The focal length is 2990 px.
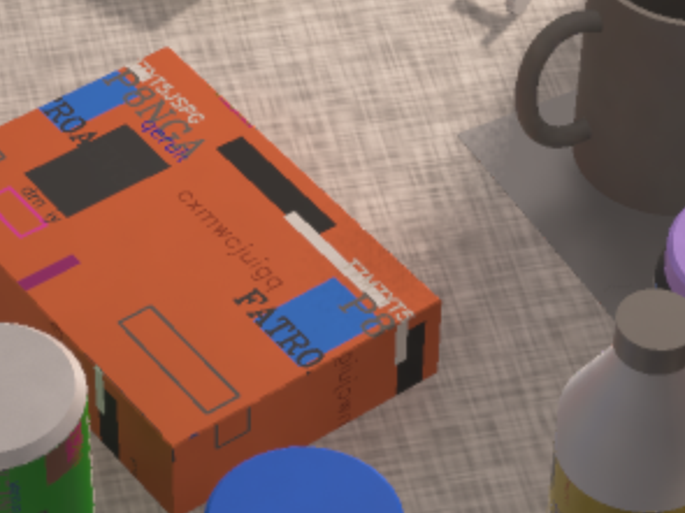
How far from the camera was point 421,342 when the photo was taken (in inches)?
49.13

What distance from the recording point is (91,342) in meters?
1.218

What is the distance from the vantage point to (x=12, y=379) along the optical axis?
1.116 metres

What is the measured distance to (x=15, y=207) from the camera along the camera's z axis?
127.2cm

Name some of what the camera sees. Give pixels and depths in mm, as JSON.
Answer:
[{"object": "mug", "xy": [665, 75], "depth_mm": 1282}]
